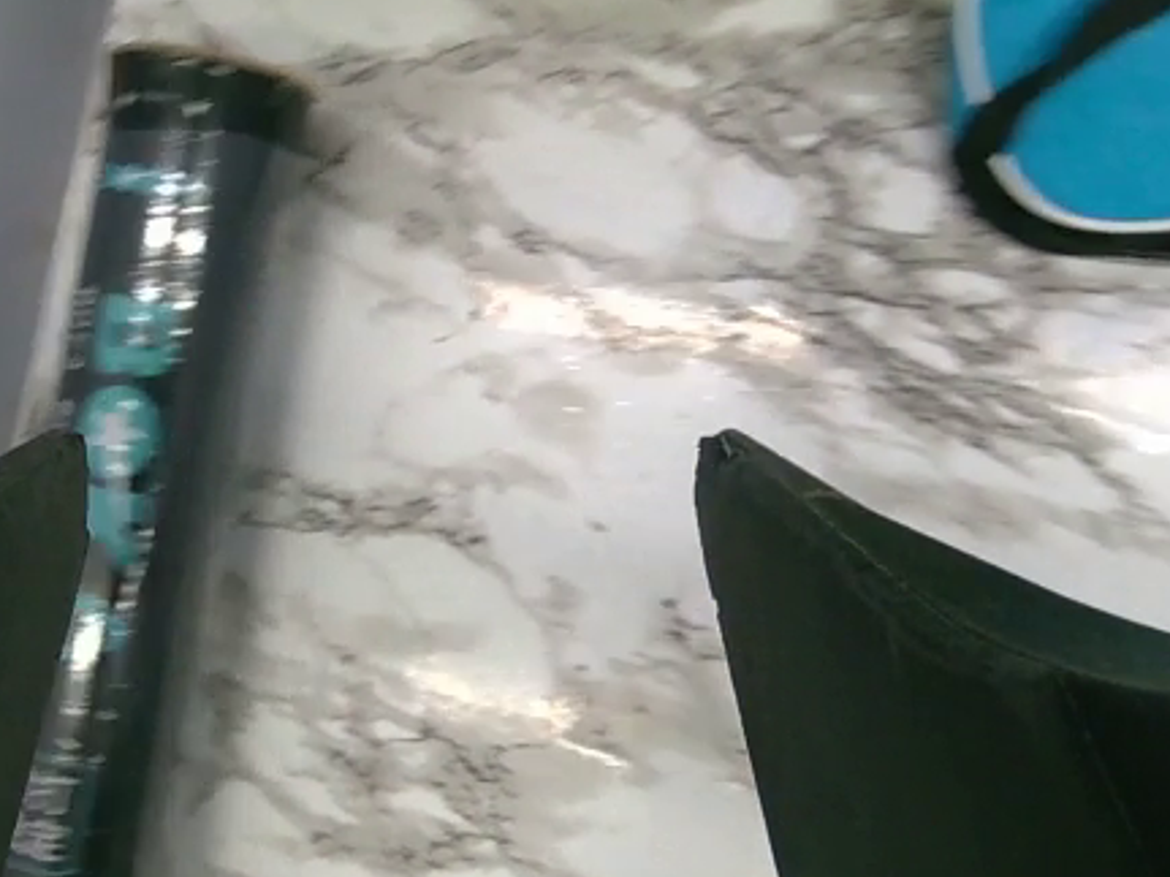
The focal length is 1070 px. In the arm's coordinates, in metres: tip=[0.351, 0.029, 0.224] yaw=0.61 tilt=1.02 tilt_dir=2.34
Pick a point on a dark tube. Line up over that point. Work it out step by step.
Dark tube: at (147, 468)
Spot straight below the gripper: (571, 449)
Gap right in the image ≈ -0.120 m
Gap up in the image ≈ -0.006 m
Image right, in the arm's axes = (cos(yaw), sin(yaw)) = (cos(0.61), sin(0.61)) = (0.820, 0.573)
Image up, in the arm's axes = (-sin(yaw), cos(yaw)) = (-0.573, 0.820)
Move = gap right × image right + gap up × image up = -0.120 × (0.820, 0.573) + (-0.006) × (-0.573, 0.820) = (-0.095, -0.074) m
Target = tip + move = (0.351, 0.029) + (-0.095, -0.074) = (0.256, -0.045) m
Distance to move = √((-0.095)² + (-0.074)²) = 0.120 m
Lined up already (within 0.02 m)? 0.120 ≥ 0.02, so no
